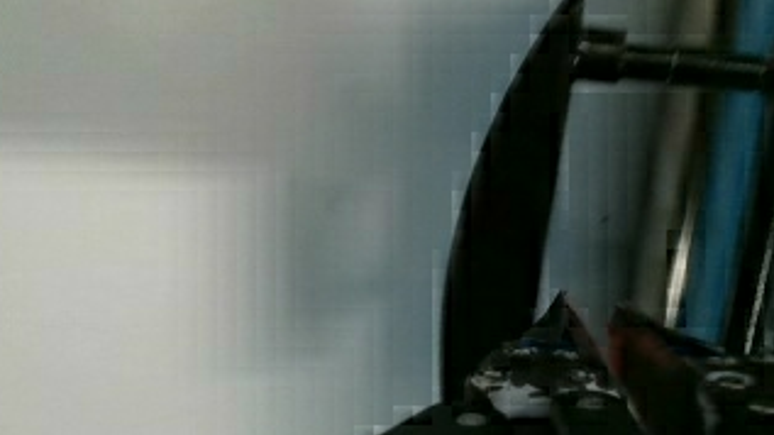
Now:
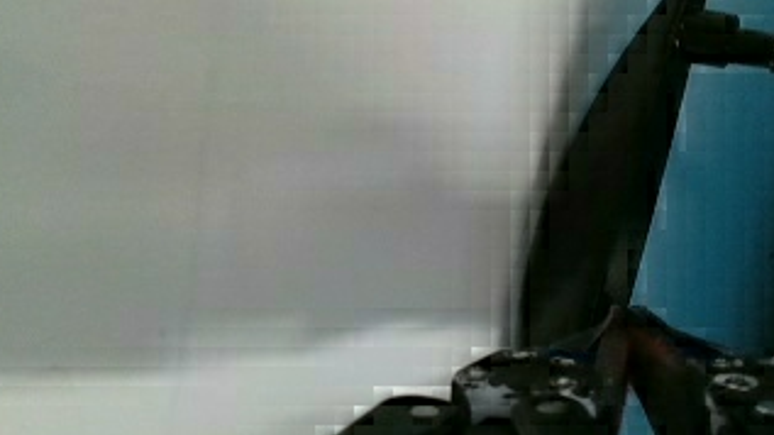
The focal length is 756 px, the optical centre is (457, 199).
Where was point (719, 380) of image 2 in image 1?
on the gripper
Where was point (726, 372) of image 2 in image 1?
on the gripper
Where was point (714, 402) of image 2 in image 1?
on the gripper
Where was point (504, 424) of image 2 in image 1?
on the gripper
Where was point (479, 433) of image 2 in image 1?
on the gripper
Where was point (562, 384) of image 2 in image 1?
on the gripper
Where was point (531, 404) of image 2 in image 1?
on the gripper
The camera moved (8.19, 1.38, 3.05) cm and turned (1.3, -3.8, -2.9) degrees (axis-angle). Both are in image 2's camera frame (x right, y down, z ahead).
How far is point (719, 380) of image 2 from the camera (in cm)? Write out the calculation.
In image 1: it moves with the camera, so can't triangulate
Depth ≈ 12.9 cm
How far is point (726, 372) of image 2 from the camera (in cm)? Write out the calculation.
In image 1: it moves with the camera, so can't triangulate
Depth ≈ 13.2 cm
